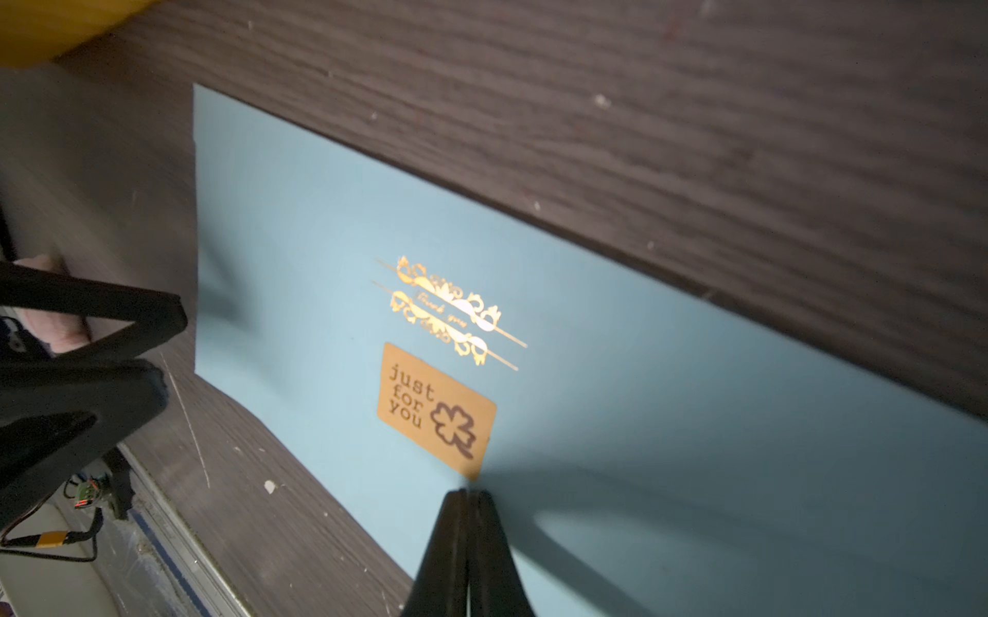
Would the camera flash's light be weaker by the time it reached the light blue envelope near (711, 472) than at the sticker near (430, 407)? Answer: No
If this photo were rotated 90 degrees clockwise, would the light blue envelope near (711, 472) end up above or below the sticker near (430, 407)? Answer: Below
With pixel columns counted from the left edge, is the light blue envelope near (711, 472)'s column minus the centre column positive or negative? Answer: Positive
